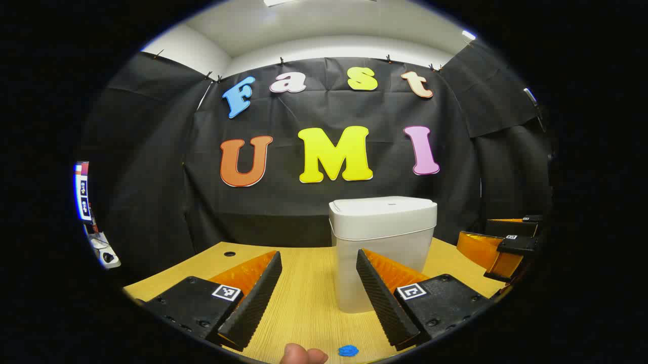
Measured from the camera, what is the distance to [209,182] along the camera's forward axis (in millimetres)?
668

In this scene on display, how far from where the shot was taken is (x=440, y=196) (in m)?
0.67

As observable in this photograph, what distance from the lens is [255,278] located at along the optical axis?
9.0 centimetres

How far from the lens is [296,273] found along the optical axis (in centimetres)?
44.4

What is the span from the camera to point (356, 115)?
2.373ft

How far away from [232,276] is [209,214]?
0.78m

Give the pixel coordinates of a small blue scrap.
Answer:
[348,350]

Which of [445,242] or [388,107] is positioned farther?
[388,107]

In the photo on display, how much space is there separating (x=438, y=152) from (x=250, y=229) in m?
1.02

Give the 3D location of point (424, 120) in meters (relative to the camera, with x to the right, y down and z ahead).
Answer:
(0.548, -0.401, 0.678)

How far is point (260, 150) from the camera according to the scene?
70.5cm

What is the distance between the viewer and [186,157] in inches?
24.99

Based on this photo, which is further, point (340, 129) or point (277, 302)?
point (340, 129)

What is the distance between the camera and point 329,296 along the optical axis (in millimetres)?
324

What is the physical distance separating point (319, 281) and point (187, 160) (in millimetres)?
898

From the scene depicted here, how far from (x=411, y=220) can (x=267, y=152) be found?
2.205ft

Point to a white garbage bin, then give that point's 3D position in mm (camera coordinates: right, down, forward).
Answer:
(382,247), at (89, 104, 212)

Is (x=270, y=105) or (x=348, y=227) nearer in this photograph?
(x=348, y=227)

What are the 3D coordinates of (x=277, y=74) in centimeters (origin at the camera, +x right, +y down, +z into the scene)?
(-28.0, -78.9, 74.9)
